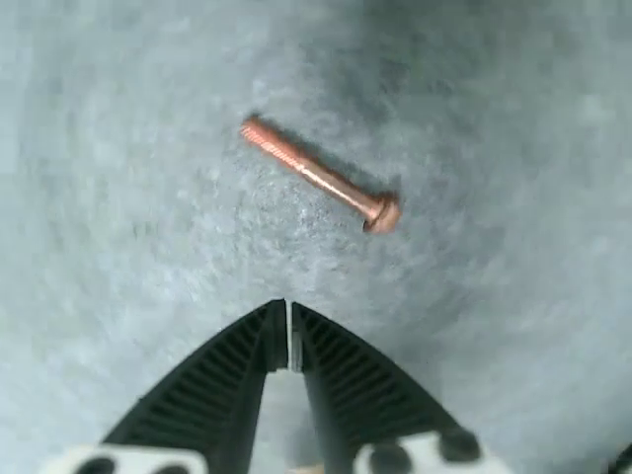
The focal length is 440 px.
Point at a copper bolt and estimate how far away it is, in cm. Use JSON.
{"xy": [322, 178], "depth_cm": 19.1}
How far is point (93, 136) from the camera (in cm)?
18.4
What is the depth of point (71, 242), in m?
0.203
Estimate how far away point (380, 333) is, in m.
0.226
